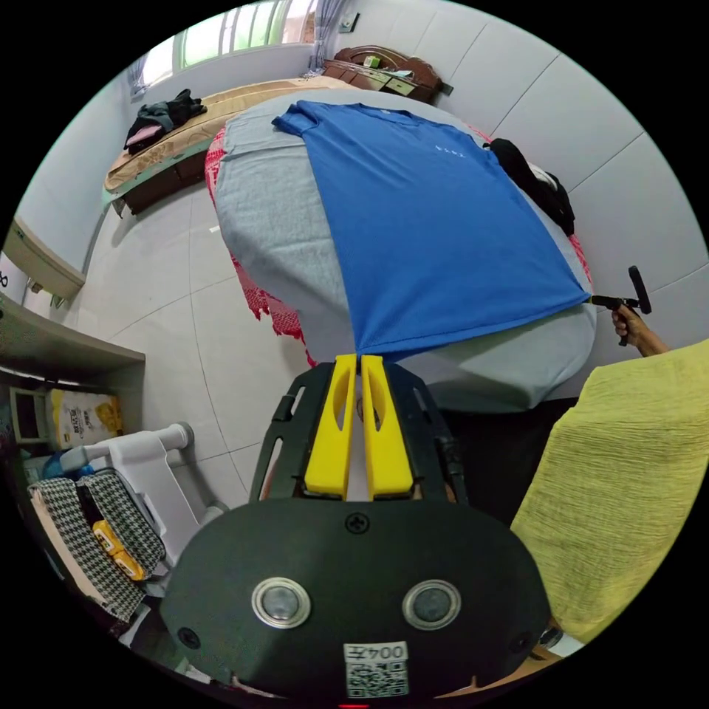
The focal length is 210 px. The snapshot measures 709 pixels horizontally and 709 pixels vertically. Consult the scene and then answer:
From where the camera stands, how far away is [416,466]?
66 mm

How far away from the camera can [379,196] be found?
238mm

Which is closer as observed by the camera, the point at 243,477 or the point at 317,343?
the point at 317,343

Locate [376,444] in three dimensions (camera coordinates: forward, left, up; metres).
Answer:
(0.074, -0.006, -0.032)

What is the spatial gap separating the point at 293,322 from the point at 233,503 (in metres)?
1.066

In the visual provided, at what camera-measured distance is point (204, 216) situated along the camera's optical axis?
38.55 inches

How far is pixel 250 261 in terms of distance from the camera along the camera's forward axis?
0.731 feet

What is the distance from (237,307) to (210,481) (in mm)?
932

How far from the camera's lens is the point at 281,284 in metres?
0.234

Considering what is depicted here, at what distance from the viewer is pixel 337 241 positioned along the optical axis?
0.219 m

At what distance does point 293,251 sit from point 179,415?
44.86 inches

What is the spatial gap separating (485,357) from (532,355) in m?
0.117

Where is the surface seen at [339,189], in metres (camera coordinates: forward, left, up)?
(0.234, 0.028, 0.243)

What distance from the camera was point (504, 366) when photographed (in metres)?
0.246

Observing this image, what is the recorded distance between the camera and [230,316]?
0.947m

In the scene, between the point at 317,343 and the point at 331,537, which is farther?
the point at 317,343

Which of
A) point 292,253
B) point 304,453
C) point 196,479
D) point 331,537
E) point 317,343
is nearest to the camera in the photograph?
point 331,537

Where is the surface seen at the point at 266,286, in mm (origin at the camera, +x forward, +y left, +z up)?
(255, 125, 100)

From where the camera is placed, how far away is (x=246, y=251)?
0.215 metres

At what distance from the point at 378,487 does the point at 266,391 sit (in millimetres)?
994

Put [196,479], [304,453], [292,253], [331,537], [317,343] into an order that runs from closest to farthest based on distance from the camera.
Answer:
[331,537], [304,453], [292,253], [317,343], [196,479]

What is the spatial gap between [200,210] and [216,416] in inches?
56.17

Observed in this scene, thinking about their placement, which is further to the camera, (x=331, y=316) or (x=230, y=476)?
(x=230, y=476)
